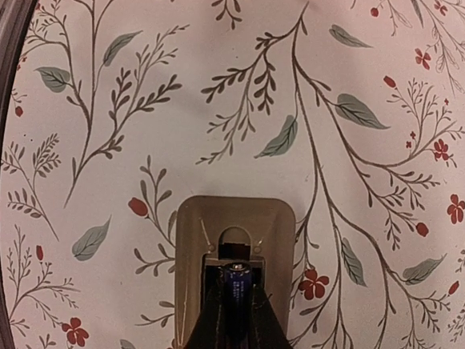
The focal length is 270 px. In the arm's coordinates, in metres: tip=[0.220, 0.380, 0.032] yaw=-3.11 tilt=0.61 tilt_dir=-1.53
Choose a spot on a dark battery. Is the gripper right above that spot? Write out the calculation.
Dark battery: at (238, 277)
Spot straight below the gripper: (236, 294)
Offset right in the image ≈ 0.000 m
Offset up in the image ≈ 0.009 m
Image right, in the arm's axes = (cos(yaw), sin(yaw)) = (cos(-3.11), sin(-3.11)) = (-1.000, -0.032)
Image up, in the arm's axes = (-sin(yaw), cos(yaw)) = (0.032, -1.000)
Move = offset right × image right + offset up × image up = 0.000 × (-1.000, -0.032) + 0.009 × (0.032, -1.000) = (0.000, -0.009) m
Goal = tip + move = (0.220, 0.380) + (0.000, -0.009) = (0.220, 0.371) m
Length of the move = √(0.000² + (-0.009)²) = 0.009 m
Lined up (within 0.02 m)? 0.009 < 0.02, so yes
